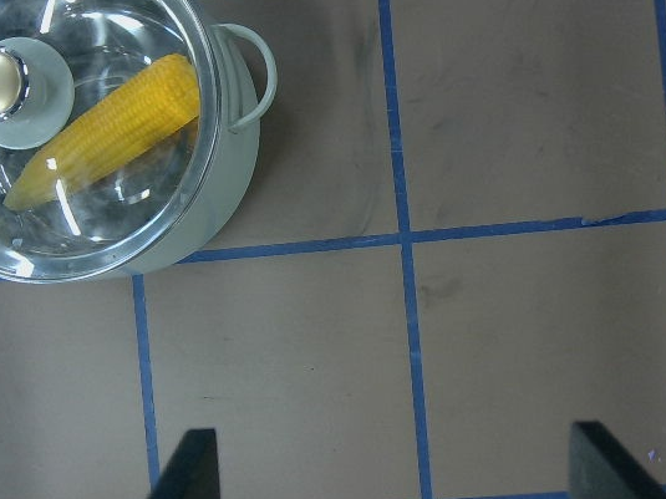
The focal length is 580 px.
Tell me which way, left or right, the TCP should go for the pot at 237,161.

left

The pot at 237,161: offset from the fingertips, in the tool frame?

left 3.8 inches, up 3.2 inches and forward 11.6 inches

